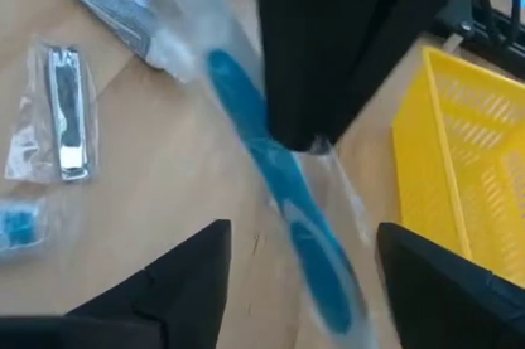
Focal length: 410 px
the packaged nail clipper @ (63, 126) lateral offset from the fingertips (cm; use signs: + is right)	-11.1
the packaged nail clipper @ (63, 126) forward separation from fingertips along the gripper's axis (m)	0.091
